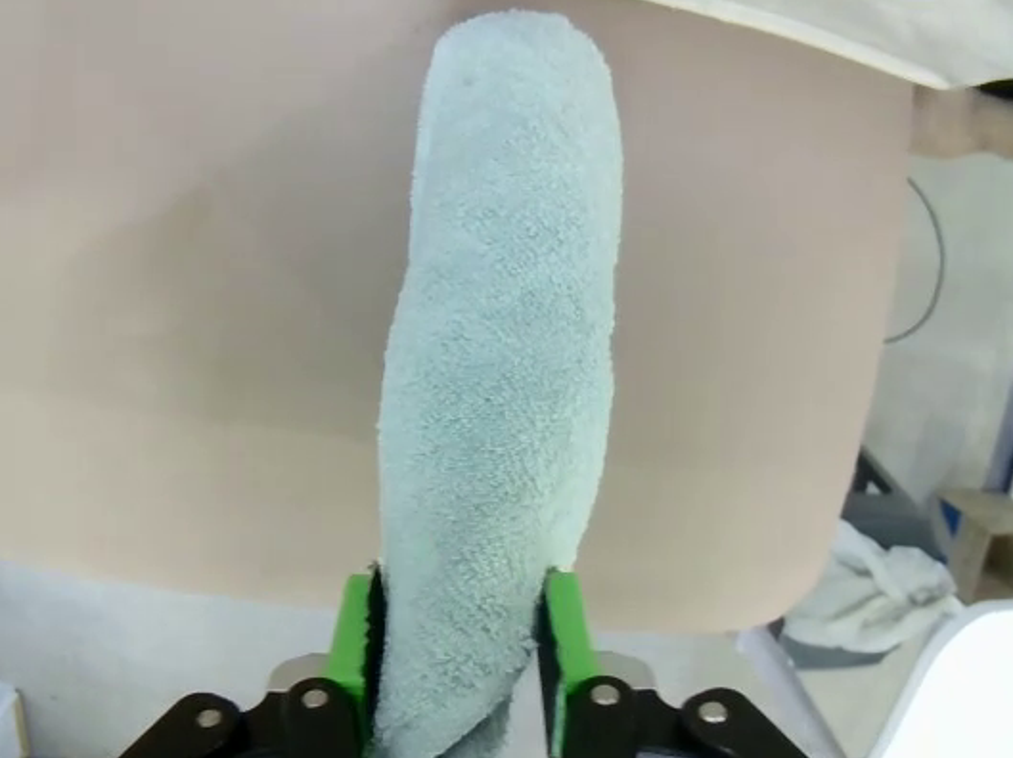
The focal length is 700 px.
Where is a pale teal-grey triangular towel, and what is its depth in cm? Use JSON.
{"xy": [498, 414], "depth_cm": 13.4}
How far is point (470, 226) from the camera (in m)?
0.146
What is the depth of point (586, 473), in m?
0.144
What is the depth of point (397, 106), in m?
0.262
